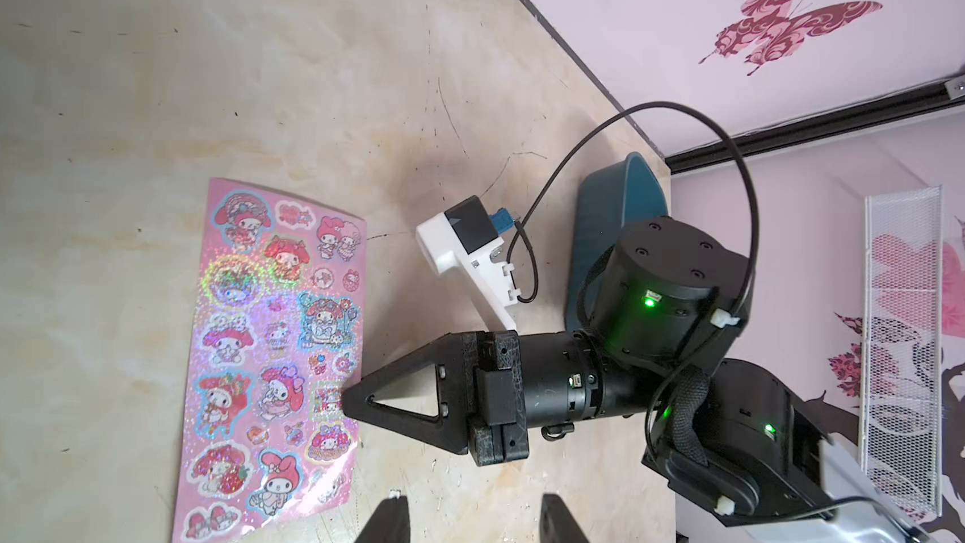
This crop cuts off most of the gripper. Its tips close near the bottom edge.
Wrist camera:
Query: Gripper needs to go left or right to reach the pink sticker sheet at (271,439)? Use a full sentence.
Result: Relative to the gripper, the pink sticker sheet at (271,439) is on the left.
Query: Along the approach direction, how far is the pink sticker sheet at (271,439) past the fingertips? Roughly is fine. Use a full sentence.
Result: Looking down the gripper's axis, the fingertips are behind the pink sticker sheet at (271,439) by 9 centimeters.
